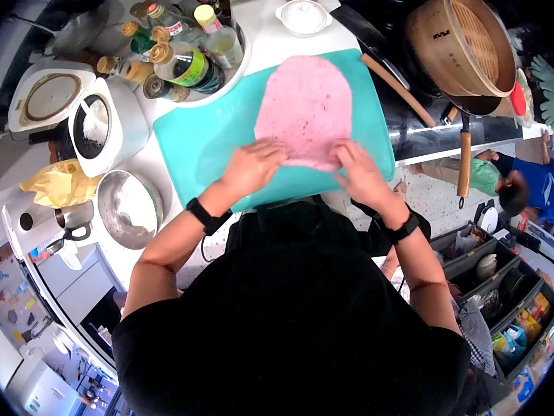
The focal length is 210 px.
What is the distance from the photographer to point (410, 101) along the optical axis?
0.428 meters

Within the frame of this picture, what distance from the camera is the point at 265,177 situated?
14.89 inches

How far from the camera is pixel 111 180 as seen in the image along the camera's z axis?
1.695 ft

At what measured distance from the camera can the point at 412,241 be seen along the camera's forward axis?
0.323 meters

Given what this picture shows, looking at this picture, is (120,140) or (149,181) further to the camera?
(149,181)

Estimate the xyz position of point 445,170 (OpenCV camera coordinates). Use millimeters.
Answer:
(1092, -238, 1036)

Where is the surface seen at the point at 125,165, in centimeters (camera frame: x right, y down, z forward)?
(-46.7, -13.3, 52.8)

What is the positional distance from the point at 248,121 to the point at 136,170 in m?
0.369

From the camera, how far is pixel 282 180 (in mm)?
538

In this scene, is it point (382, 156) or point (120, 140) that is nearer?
point (120, 140)

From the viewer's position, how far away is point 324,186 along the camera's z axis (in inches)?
21.05

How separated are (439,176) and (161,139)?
4.814 ft

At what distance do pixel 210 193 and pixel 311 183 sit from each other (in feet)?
0.877

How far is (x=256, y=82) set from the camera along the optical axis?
0.475 metres

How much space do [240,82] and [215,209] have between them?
13.54 inches

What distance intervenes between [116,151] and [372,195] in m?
0.570

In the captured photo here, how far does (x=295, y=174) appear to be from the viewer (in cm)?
52.4

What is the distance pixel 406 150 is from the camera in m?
0.508

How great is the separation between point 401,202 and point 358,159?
0.370ft

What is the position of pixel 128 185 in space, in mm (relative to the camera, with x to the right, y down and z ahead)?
(-873, -135, 1031)
